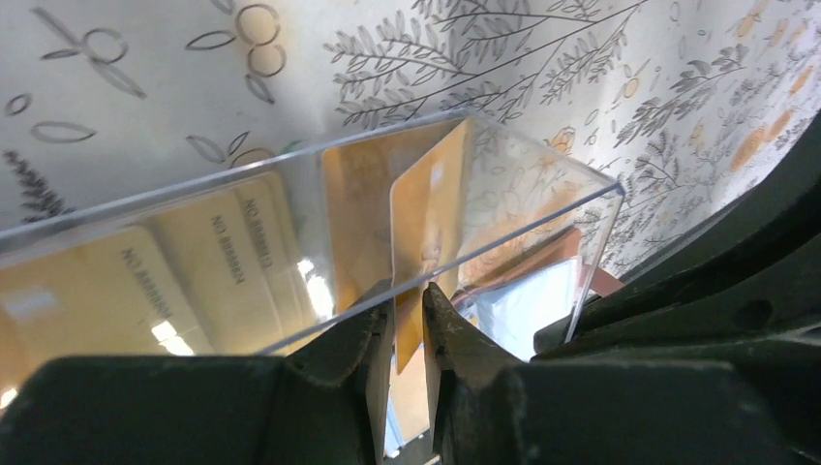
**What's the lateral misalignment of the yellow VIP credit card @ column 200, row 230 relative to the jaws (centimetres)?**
Something like 5.6 centimetres to the left.

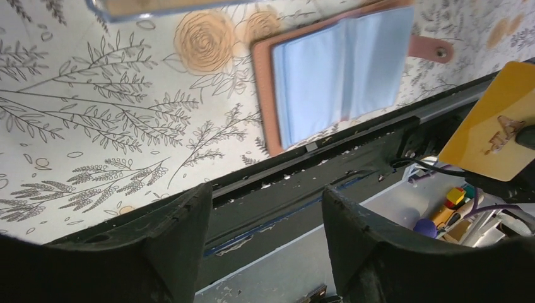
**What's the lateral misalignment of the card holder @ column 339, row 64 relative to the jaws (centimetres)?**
Something like 6.1 centimetres to the right.

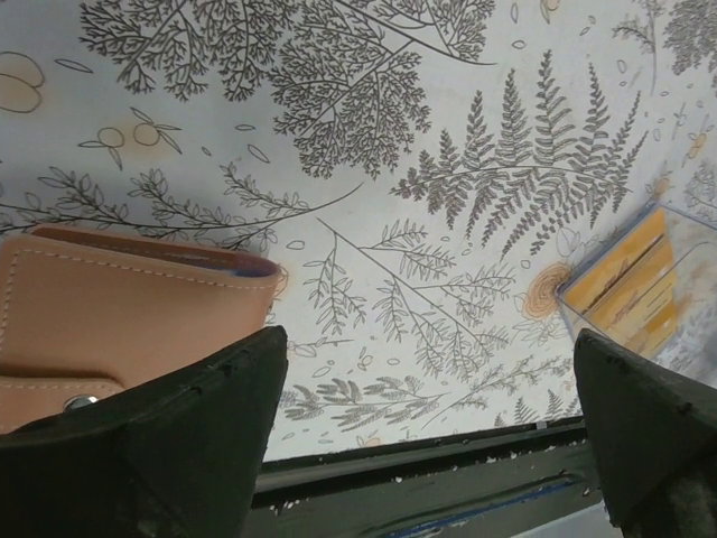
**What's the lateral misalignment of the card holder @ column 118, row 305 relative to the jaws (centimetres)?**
Something like 9.5 centimetres to the left.

